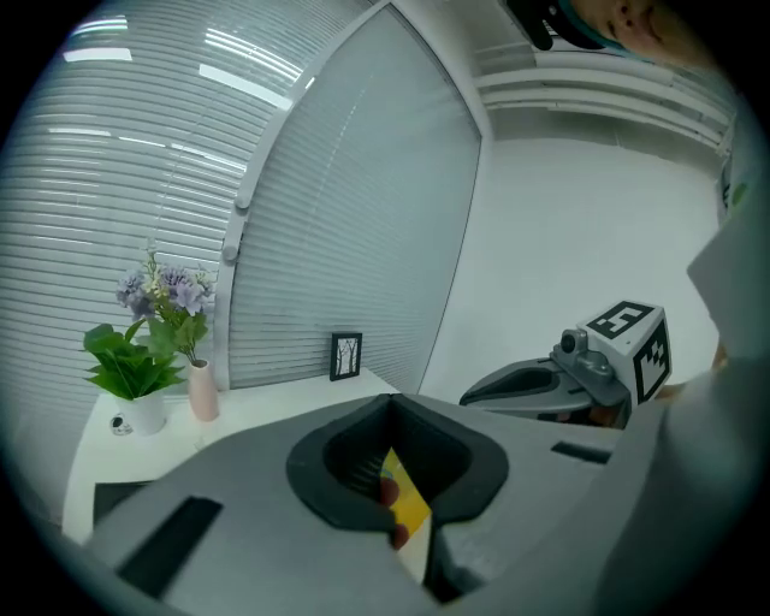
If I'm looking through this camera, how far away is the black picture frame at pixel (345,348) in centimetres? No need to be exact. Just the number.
58
